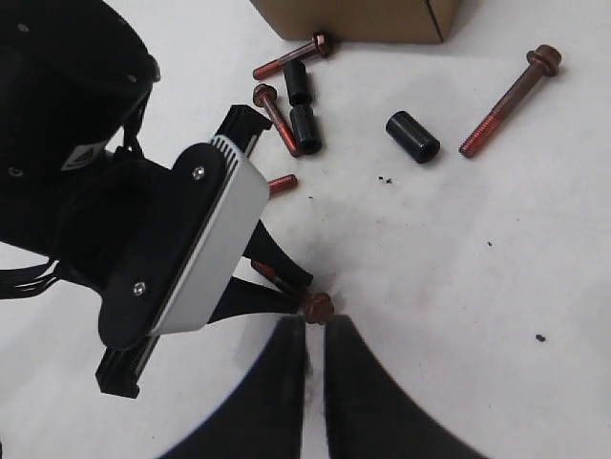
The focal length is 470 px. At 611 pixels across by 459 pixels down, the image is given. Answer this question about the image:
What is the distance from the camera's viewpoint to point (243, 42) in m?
0.419

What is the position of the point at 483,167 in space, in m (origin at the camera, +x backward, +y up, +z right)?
(-0.271, 0.024, 0.100)

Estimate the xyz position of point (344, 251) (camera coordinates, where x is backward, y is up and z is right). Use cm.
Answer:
(-29.3, -2.6, 2.1)

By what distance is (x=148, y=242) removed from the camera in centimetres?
17.3

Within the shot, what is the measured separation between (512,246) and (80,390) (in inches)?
12.55

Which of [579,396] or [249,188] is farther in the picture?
[579,396]

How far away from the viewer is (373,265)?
0.919 feet

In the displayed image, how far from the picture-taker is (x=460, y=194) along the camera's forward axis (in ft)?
0.892

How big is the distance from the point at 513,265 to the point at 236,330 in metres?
0.174

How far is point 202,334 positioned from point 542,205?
0.225 meters

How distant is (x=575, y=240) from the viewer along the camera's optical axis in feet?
0.771

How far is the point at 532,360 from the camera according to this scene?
224 mm

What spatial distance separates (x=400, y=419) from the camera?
7.0cm

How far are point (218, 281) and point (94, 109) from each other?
73mm

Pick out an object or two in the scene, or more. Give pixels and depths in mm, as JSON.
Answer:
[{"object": "box", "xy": [354, 18], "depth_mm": 327}, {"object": "held bolt", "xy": [317, 307], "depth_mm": 269}]

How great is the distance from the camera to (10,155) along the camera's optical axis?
15.6cm

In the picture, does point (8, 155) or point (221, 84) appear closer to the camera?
point (8, 155)
